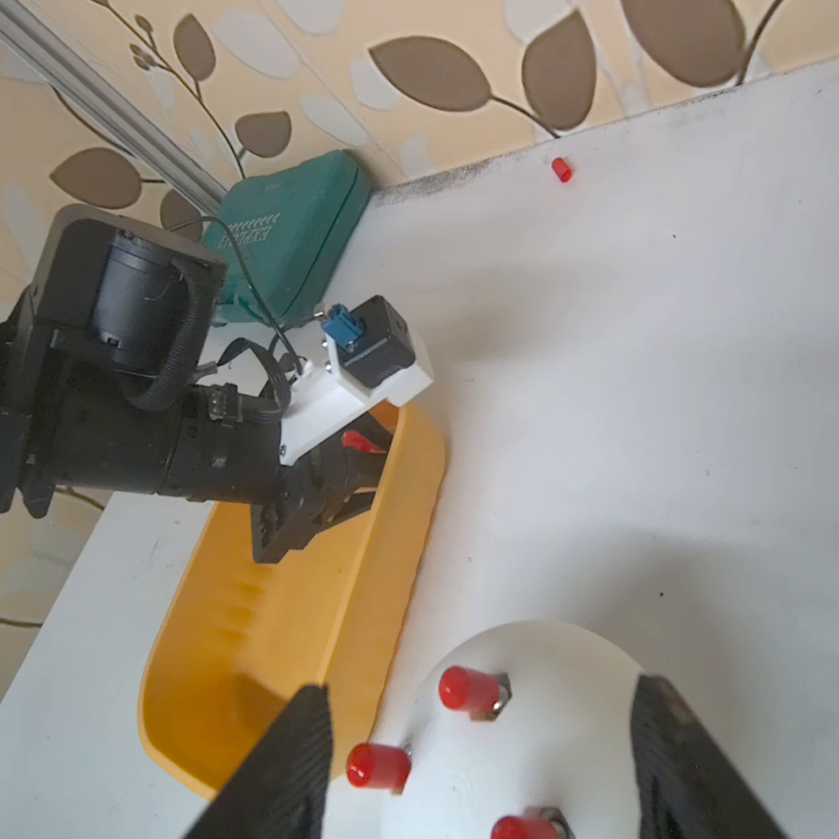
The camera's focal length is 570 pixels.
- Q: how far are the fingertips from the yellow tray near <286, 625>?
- Around 14.3 in to the yellow tray.
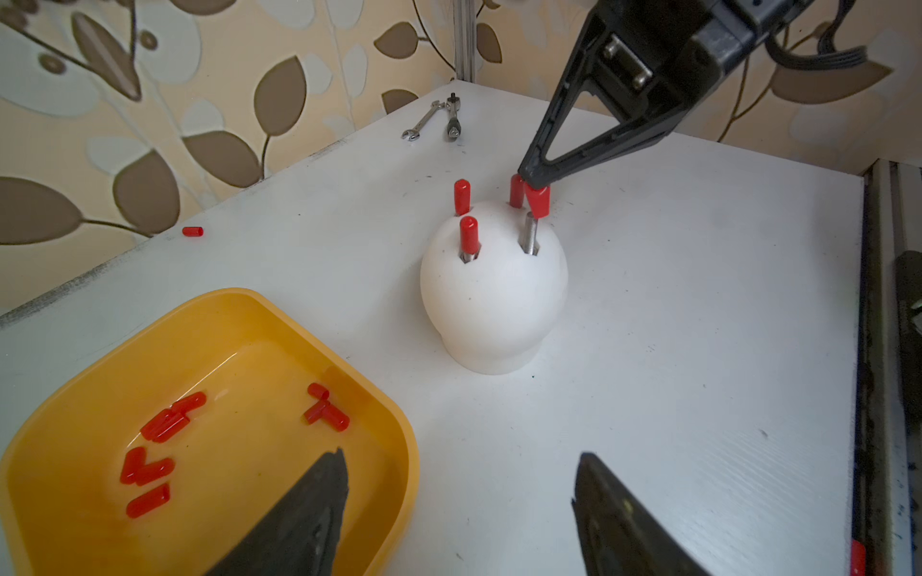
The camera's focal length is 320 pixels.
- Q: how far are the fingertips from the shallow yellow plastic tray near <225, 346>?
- Around 11.1 in to the shallow yellow plastic tray.
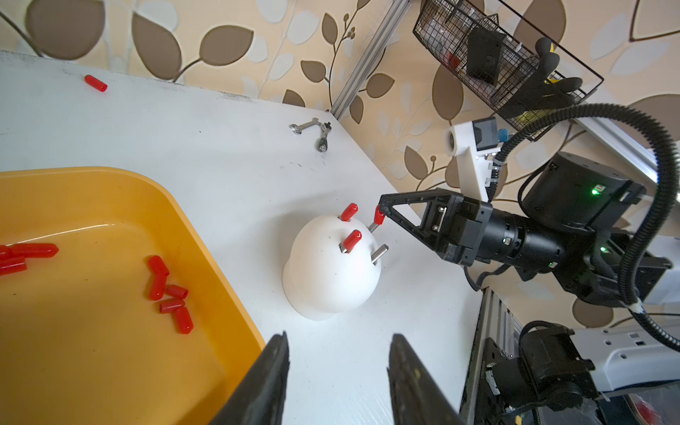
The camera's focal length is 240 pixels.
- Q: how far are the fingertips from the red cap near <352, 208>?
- Around 7.2 in to the red cap near <352, 208>.
